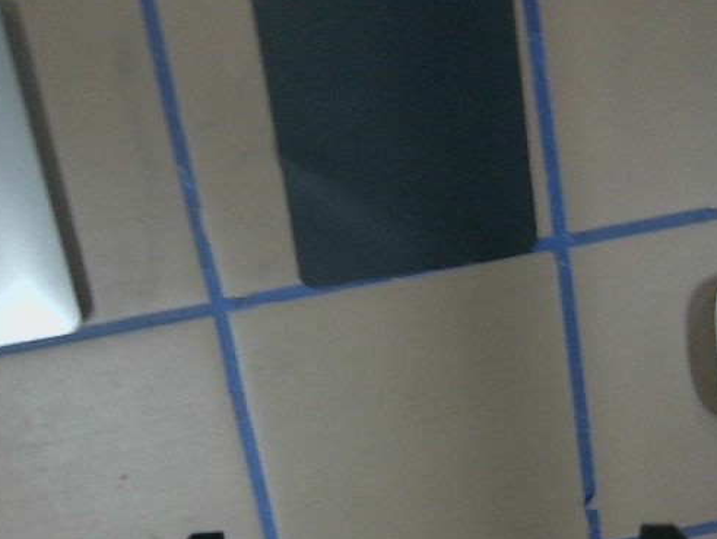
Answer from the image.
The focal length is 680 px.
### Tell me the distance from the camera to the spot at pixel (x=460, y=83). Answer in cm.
43.9

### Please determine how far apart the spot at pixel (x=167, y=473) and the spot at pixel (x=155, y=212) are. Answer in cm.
18.7

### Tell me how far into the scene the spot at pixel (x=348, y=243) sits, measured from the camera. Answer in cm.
45.7

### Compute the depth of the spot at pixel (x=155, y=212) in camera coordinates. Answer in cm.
45.3

